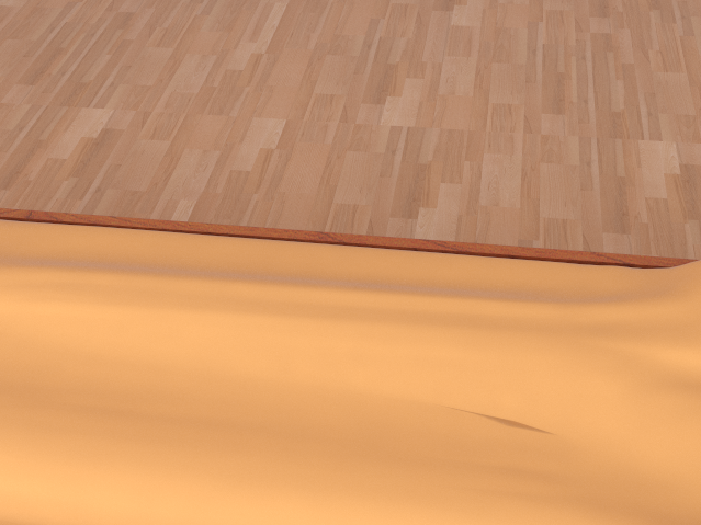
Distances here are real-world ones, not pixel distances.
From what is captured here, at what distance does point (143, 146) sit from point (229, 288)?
914mm

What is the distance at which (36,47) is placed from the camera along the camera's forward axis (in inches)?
88.5

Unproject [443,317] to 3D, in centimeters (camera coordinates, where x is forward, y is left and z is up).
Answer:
(104, -10, -6)

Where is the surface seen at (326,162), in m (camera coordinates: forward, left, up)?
(1.86, 0.05, 0.19)

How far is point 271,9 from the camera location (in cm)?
236

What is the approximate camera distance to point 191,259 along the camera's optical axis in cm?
116

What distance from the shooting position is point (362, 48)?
2.20m

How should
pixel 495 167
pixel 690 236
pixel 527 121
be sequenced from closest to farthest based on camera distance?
1. pixel 690 236
2. pixel 495 167
3. pixel 527 121

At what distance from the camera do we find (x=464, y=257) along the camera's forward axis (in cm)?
116

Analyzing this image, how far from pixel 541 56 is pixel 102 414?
1491 millimetres

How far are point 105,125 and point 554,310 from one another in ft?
4.01

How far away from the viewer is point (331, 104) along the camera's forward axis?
202 centimetres

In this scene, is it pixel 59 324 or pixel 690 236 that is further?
pixel 690 236

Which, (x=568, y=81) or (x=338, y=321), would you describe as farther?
(x=568, y=81)

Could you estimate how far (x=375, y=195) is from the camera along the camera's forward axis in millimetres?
1770

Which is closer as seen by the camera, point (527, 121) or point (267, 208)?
point (267, 208)

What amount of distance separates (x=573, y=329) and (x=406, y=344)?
18cm

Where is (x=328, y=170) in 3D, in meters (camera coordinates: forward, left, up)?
(1.84, 0.04, 0.17)

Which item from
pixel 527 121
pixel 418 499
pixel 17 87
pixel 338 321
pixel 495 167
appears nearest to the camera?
pixel 418 499

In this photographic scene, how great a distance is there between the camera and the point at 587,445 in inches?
36.2

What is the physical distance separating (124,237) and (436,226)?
0.65 meters

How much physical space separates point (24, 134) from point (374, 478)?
4.47 ft

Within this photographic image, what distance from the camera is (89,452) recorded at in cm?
91
